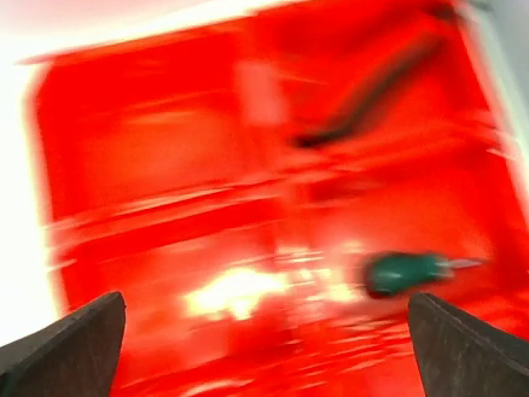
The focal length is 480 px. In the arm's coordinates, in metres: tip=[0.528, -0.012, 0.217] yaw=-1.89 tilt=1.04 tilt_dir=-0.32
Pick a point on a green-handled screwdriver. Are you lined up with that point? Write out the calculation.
Green-handled screwdriver: pixel (406, 272)
Spot straight below the gripper: (270, 317)
Error right in the image ≈ 0.094 m
Error up in the image ≈ 0.029 m
Image right, in the arm's axes = (cos(yaw), sin(yaw)) = (cos(-1.89), sin(-1.89)) = (-0.314, -0.949)
Image up, in the arm's axes = (-sin(yaw), cos(yaw)) = (0.949, -0.314)
Move = error right × image right + error up × image up = 0.094 × (-0.314, -0.949) + 0.029 × (0.949, -0.314) = (-0.002, -0.098) m
New position = tip + move = (0.528, -0.012) + (-0.002, -0.098) = (0.526, -0.110) m
Distance to move = √((-0.002)² + (-0.098)²) = 0.098 m
Lined up (within 0.02 m)? 0.098 ≥ 0.02, so no
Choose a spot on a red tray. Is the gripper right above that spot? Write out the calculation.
Red tray: pixel (156, 156)
Spot straight below the gripper: (270, 317)
Error right in the image ≈ -0.088 m
Error up in the image ≈ 0.127 m
Image right, in the arm's axes = (cos(yaw), sin(yaw)) = (cos(-1.89), sin(-1.89)) = (-0.314, -0.949)
Image up, in the arm's axes = (-sin(yaw), cos(yaw)) = (0.949, -0.314)
Move = error right × image right + error up × image up = -0.088 × (-0.314, -0.949) + 0.127 × (0.949, -0.314) = (0.148, 0.044) m
New position = tip + move = (0.528, -0.012) + (0.148, 0.044) = (0.676, 0.032) m
Distance to move = √(0.148² + 0.044²) = 0.154 m
Lined up (within 0.02 m)? 0.154 ≥ 0.02, so no
